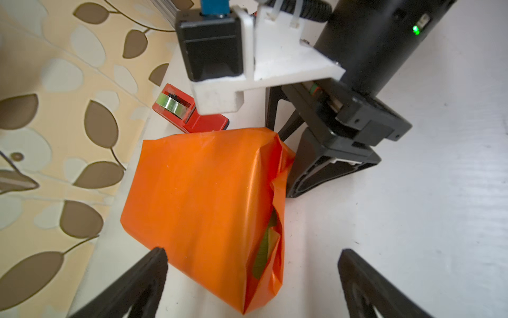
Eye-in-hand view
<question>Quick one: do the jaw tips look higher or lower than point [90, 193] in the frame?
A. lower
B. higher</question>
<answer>A. lower</answer>
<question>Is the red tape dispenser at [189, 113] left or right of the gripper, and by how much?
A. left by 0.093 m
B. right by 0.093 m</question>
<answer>A. left by 0.093 m</answer>
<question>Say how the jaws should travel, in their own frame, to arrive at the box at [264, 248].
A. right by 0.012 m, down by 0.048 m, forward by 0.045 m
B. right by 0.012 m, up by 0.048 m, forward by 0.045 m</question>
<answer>A. right by 0.012 m, down by 0.048 m, forward by 0.045 m</answer>
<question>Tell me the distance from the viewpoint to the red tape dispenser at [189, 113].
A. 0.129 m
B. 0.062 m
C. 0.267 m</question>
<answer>C. 0.267 m</answer>
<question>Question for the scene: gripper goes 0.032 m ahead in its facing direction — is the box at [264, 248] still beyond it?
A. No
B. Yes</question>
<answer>B. Yes</answer>
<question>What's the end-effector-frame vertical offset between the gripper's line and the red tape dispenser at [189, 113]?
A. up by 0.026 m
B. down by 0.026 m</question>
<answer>A. up by 0.026 m</answer>
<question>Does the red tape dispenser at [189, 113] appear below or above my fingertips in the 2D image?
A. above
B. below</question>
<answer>A. above</answer>
